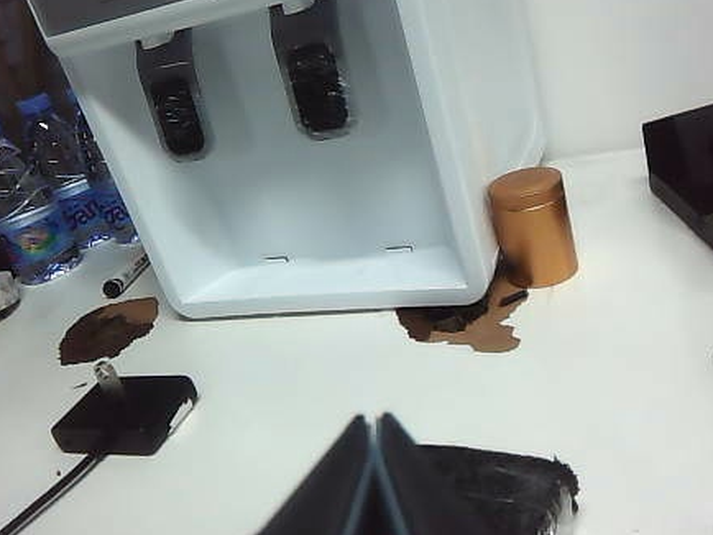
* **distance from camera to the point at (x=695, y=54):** 57 cm
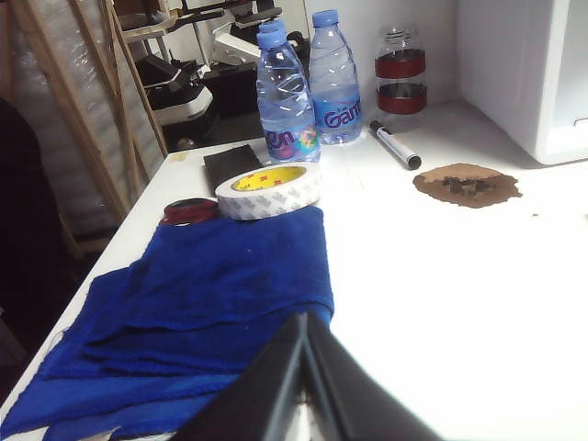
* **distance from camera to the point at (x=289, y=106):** 50 cm
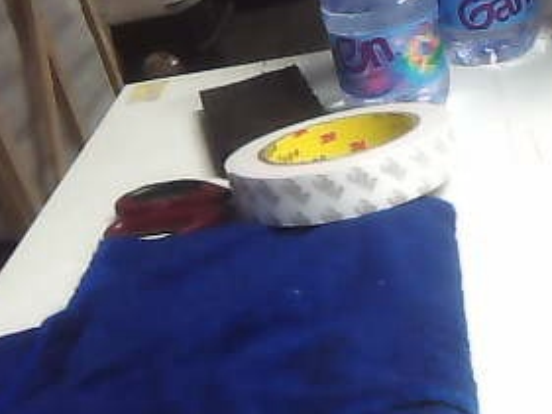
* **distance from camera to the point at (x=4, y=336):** 45 cm
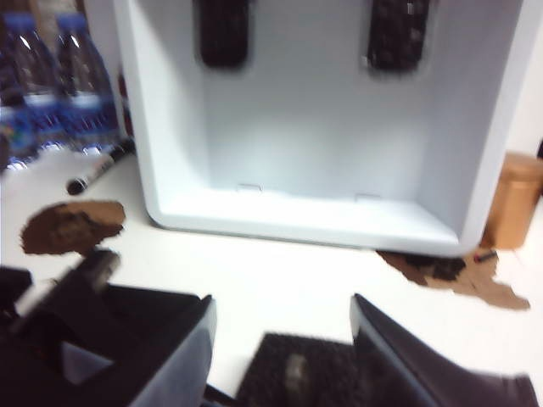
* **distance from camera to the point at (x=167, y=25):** 25 cm
